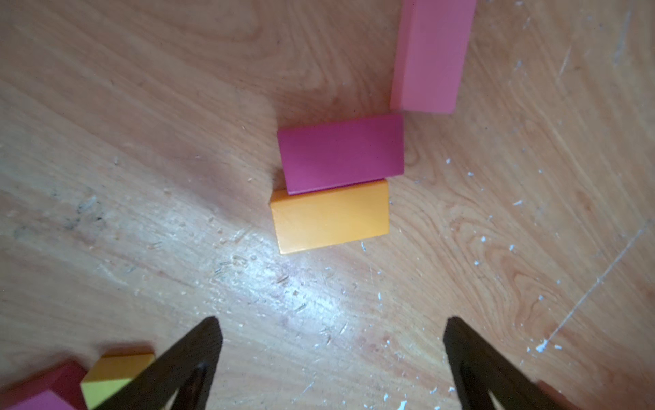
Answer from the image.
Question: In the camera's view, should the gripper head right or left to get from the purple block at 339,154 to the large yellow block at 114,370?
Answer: left

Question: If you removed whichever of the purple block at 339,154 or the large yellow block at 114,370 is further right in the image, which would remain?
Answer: the large yellow block

